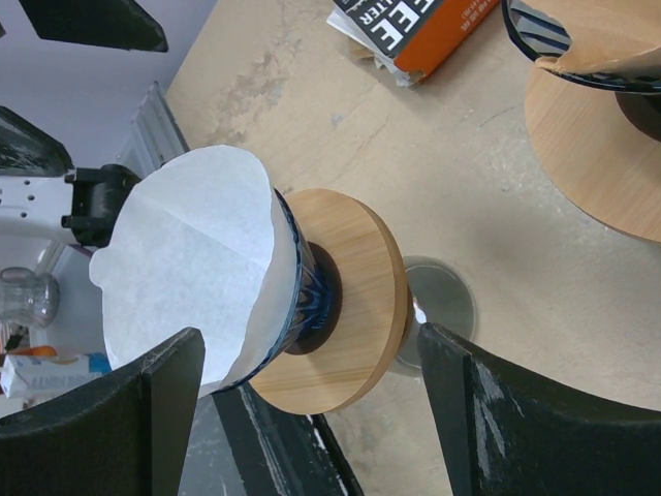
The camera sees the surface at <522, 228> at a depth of 11.9 inches.
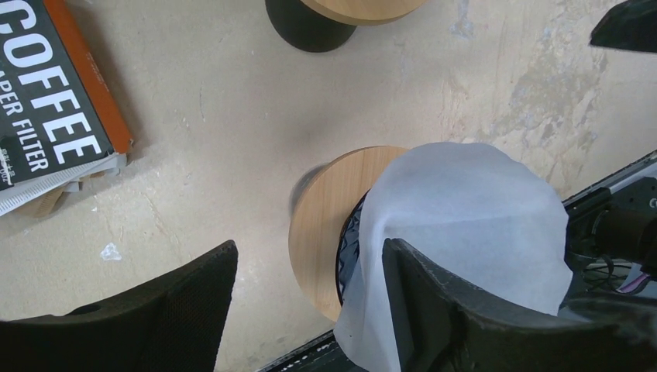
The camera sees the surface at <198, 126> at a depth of 12.0 inches.
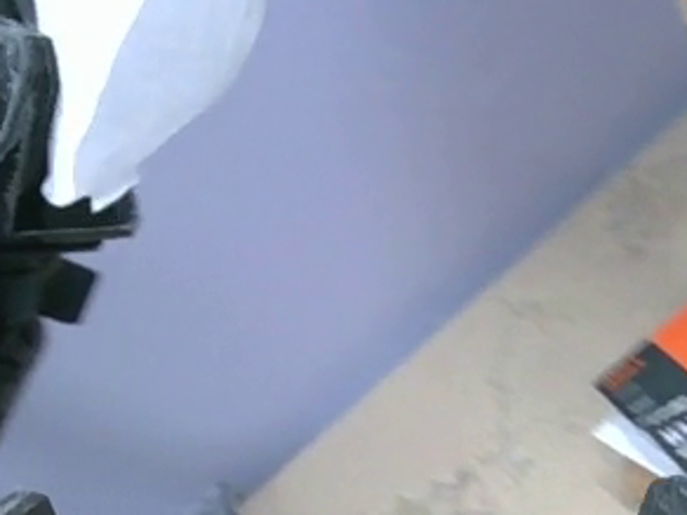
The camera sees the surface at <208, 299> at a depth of 33.1 inches.
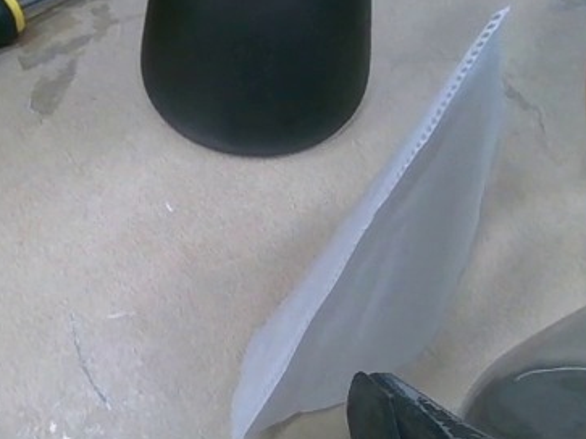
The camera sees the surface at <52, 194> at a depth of 9.5 inches.
